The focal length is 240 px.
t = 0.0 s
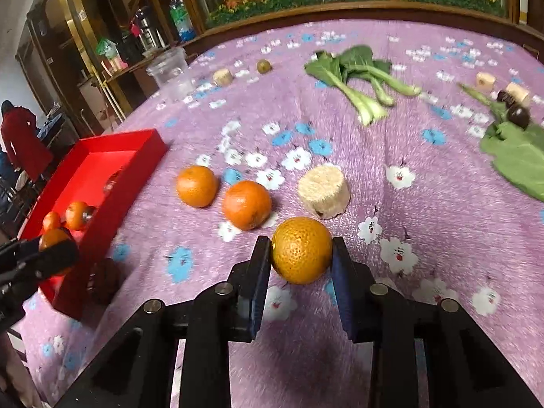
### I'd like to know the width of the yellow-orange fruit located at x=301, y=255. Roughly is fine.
28 mm.

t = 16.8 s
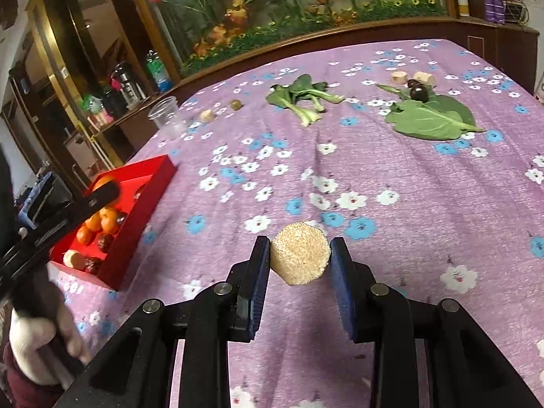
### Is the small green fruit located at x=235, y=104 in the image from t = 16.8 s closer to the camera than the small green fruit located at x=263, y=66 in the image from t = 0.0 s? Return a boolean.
False

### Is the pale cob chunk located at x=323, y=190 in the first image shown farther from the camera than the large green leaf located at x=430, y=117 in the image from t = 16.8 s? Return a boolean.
False

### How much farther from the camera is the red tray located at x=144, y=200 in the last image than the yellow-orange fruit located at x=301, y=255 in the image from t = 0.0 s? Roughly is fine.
193 mm.

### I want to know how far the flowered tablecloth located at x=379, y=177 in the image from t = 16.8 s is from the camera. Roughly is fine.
232 mm.

